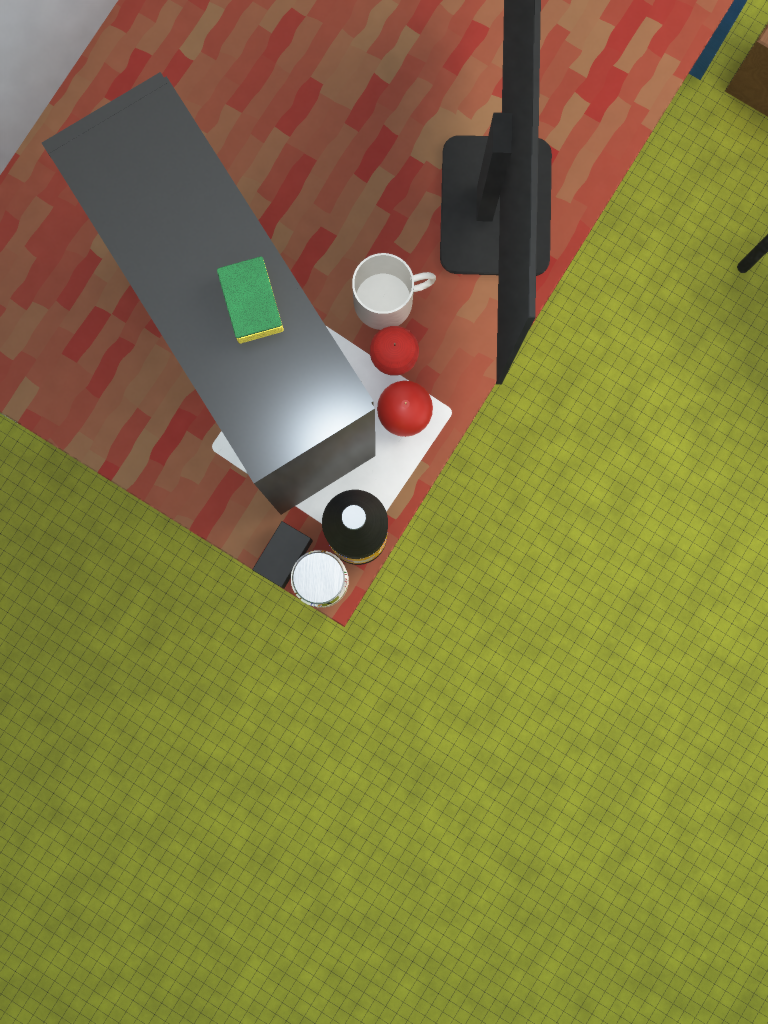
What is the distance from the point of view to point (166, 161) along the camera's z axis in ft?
4.829

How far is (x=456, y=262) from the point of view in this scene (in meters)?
1.859

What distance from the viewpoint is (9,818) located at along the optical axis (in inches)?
105.59

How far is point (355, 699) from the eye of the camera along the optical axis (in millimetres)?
2711

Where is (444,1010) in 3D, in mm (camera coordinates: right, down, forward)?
(133, 1094, 2646)

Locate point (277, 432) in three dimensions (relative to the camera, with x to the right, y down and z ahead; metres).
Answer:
(-0.127, -0.095, 1.440)

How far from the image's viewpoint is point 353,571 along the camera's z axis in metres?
1.823

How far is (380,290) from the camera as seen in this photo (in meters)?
1.861

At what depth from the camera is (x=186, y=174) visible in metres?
1.470

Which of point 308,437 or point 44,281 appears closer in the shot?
point 308,437

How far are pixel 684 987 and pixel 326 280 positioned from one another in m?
1.776

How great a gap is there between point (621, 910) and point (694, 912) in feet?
0.530

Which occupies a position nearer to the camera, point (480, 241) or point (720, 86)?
point (480, 241)

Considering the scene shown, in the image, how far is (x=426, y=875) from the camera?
267.4 centimetres

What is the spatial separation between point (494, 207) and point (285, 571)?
2.053 ft

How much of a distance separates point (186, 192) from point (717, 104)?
5.951 feet

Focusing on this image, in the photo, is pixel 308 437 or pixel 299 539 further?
pixel 299 539
